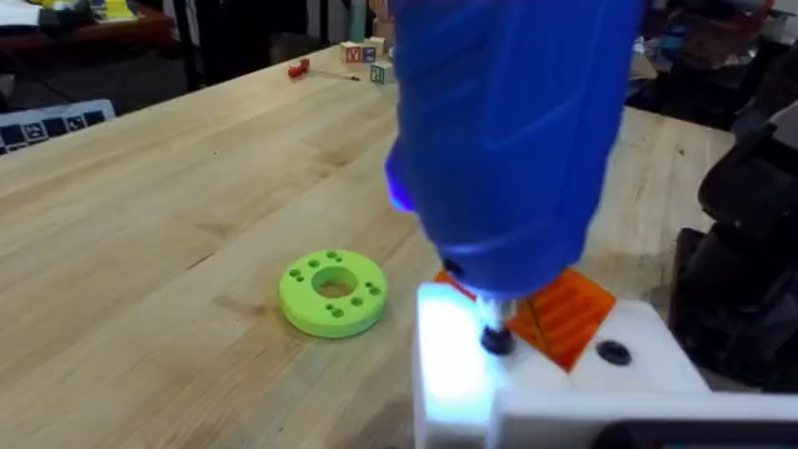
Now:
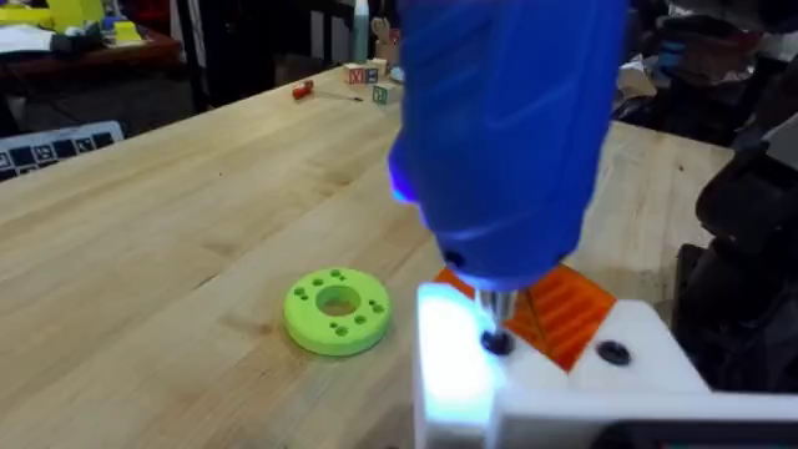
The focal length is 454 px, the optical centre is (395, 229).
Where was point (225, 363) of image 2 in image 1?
[219, 345]
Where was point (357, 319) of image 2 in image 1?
[353, 301]
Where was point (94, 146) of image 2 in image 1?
[85, 124]
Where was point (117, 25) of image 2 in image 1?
[107, 0]
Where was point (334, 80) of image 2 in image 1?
[331, 59]
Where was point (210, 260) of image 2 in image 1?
[203, 240]
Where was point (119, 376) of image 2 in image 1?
[111, 357]
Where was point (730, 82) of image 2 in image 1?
[731, 66]
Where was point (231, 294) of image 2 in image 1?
[225, 276]
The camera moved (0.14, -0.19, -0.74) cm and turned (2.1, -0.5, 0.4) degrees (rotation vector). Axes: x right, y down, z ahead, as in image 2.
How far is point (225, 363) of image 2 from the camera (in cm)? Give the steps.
Match in image 1: (219, 345)
Lens distortion: small
Without the rotation = (219, 345) rotated by (-2.1, 0.5, -0.4) degrees = (223, 364)
Shift in x = 223 - 225 = -2 px, too small to triangulate
Depth ≈ 34.6 cm
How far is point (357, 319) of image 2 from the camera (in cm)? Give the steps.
Match in image 1: (353, 301)
Lens distortion: small
Without the rotation = (353, 301) rotated by (-2.1, 0.5, -0.4) degrees = (357, 318)
Shift in y = 318 - 319 = -1 px, too small to triangulate
Depth ≈ 37.2 cm
